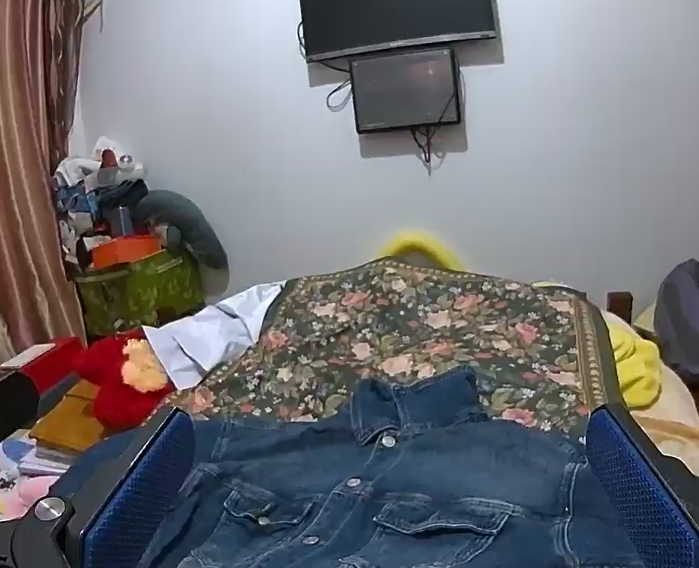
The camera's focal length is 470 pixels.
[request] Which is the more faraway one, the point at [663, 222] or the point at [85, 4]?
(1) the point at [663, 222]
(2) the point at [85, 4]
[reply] 2
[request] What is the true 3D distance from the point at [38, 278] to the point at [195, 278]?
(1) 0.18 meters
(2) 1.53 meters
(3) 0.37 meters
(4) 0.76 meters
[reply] 4
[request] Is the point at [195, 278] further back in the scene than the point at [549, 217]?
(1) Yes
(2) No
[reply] 1
